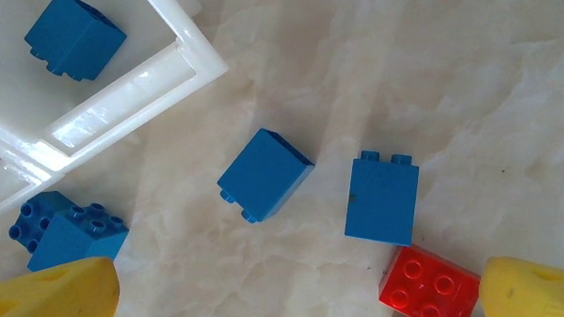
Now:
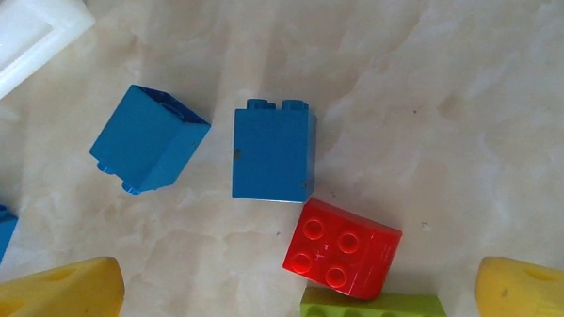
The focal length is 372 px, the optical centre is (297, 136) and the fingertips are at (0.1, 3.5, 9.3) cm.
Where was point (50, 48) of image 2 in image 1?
[189, 89]
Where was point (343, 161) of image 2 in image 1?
[434, 209]
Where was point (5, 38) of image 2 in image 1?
[156, 78]
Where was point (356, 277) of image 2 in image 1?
out of view
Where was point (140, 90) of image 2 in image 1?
[268, 134]
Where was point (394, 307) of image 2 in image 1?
out of view
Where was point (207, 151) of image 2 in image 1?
[309, 188]
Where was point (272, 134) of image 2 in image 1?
[386, 184]
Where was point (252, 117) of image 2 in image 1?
[368, 167]
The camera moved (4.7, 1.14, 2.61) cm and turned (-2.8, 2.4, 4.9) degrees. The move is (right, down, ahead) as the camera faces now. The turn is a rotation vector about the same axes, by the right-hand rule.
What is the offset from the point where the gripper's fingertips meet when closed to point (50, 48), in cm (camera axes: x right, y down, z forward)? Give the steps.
Match in image 1: (189, 89)
Lens distortion: small
With the camera's turn undone = (189, 89) rotated by (2.8, -2.4, -4.9) degrees = (167, 80)
Parallax in x = 167 - 50 = 117 px
Pixels from centre = 167 - 297 = -130 px
Depth = (focal length * move right - pixels from centre * move ahead) / parallax = (372 * 4.7 - (-130) * 2.61) / 117 = (1748.4 - (-339.3)) / 117 = 2087.7 / 117 = 17.8 cm
Right of the camera: about -12.0 cm
Down from the camera: about -4.3 cm
From the fingertips = (right, down, depth) - fingertips = (-12.0, -4.3, 17.8) - (0.1, 3.5, 9.3) = (-12.1, -7.8, 8.5) cm
Would the fingertips close on that exact spot? no
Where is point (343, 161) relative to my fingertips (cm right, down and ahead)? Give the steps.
Match in image 1: (434, 209)
Lens distortion: small
With the camera's turn undone = (434, 209) rotated by (2.8, -2.4, -4.9) degrees = (420, 178)
Parallax in x = 420 - 343 = 77 px
Pixels from centre = 420 - 297 = 123 px
Depth = (focal length * move right - pixels from centre * move ahead) / parallax = (372 * 4.7 - 123 * 2.61) / 77 = (1748.4 - 321.03) / 77 = 1427.37 / 77 = 18.5 cm
Right of the camera = (x - centre x) * depth / focal length = (343 - 297) * 18.5 / 372 = 2.3 cm
Down from the camera = (y - centre y) * depth / focal length = (161 - 136) * 18.5 / 372 = 1.2 cm
From the fingertips = (right, down, depth) - fingertips = (2.3, 1.2, 18.5) - (0.1, 3.5, 9.3) = (2.2, -2.3, 9.2) cm
Would the fingertips close on that exact spot? no
